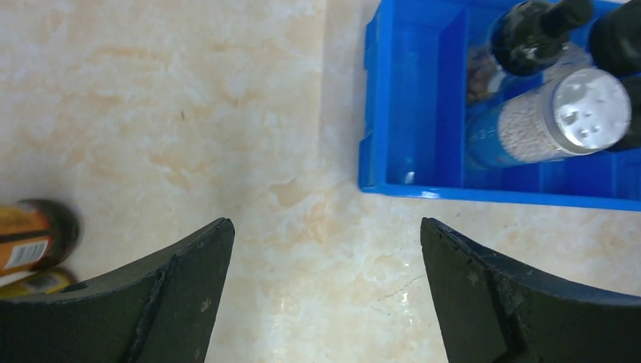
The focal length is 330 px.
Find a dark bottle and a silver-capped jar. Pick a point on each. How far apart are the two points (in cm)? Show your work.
Dark bottle: pixel (38, 222), depth ≈ 26.4 cm
Silver-capped jar: pixel (566, 120), depth ≈ 21.7 cm
Offset across the image ≈ 40.3 cm
Depth offset = 26.4 − 21.7 = 4.7 cm
Straight-line distance = √(offset across the image² + depth offset²) = √(40.3² + 4.7²) = 40.6 cm
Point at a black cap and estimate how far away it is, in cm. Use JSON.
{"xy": [615, 33], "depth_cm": 27.4}
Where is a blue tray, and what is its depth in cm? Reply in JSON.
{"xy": [421, 30], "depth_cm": 36.4}
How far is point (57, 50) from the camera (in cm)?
32.1
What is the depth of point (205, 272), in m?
0.112
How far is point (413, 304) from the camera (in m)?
0.357
